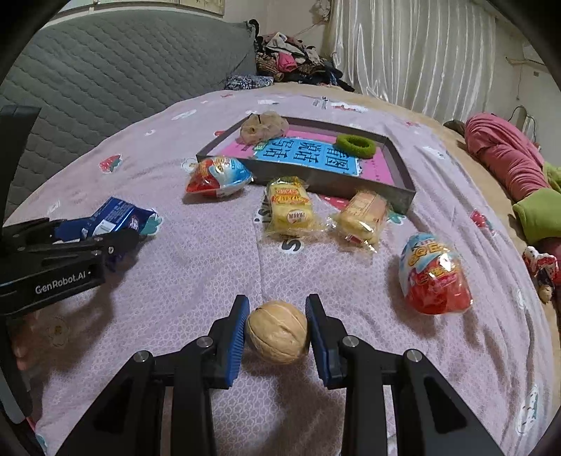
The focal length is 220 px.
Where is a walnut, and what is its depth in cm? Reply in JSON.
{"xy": [276, 330], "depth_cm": 9.2}
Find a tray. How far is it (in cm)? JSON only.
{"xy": [403, 191], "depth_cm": 23.3}
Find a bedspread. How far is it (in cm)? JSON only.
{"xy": [196, 267], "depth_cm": 17.2}
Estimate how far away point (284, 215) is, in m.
0.18
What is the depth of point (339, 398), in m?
0.10
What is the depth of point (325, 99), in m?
0.72
